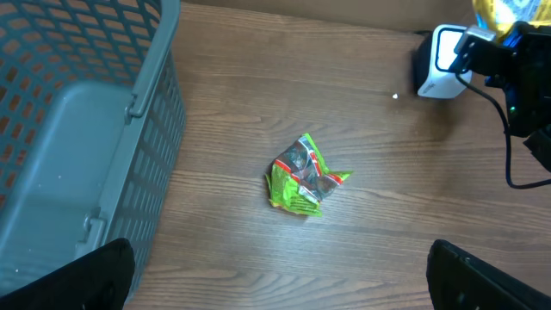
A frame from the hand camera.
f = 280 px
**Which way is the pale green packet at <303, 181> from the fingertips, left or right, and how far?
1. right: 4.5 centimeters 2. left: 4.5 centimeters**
1

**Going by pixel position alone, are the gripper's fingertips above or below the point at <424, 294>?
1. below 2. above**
2

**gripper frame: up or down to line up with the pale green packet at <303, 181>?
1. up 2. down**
2

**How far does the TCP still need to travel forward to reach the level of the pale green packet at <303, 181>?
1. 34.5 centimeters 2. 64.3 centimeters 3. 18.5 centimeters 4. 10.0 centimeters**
1

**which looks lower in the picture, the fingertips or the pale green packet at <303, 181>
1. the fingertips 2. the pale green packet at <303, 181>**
1

